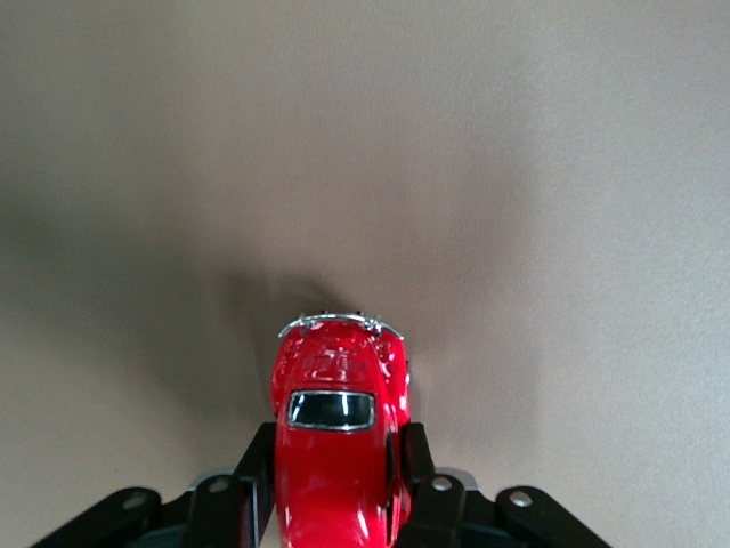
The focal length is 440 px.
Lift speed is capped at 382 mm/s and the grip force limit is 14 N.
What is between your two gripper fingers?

a red toy car

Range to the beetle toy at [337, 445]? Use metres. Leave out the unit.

0.124

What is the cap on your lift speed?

382 mm/s

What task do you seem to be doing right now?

gripping or picking up a toy car

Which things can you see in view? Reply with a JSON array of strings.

["red toy car", "black gripper fingers", "plain light surface"]

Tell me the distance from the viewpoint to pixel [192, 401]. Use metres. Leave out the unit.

0.171

